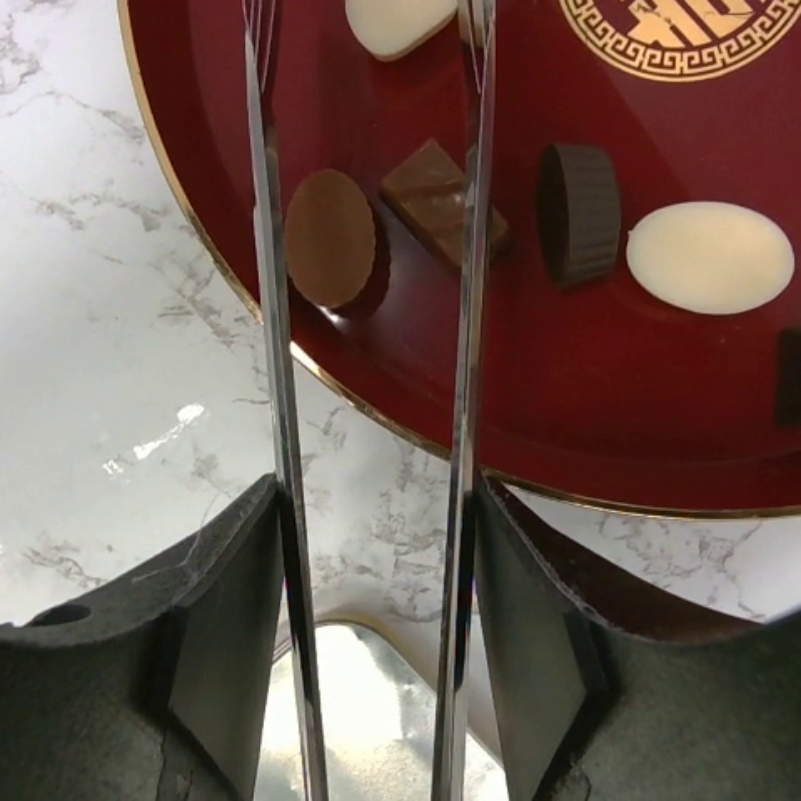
Prompt: to line up with the red dish near (626, 401), should the gripper go left or right?
Response: right

Prompt: Looking across the image horizontally, which side of the gripper fingers is the gold emblem on?
Response: right

Prompt: For moving the gold emblem to the red dish near (626, 401), state the direction in the image: up or down.
Response: down

